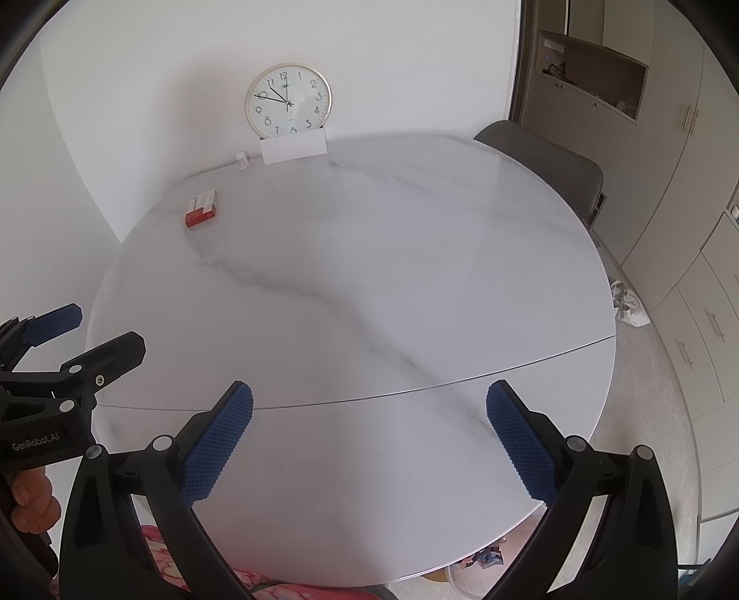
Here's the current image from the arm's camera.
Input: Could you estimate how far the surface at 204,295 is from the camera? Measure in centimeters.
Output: About 44.5 centimeters.
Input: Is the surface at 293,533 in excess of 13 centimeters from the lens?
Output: Yes
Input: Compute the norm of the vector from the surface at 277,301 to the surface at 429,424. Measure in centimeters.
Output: They're about 28.7 centimeters apart.
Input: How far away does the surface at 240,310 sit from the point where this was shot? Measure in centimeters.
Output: About 42.3 centimeters.
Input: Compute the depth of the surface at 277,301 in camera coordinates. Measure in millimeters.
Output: I'd estimate 430 millimeters.
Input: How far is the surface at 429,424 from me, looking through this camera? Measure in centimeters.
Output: Around 31.5 centimeters.
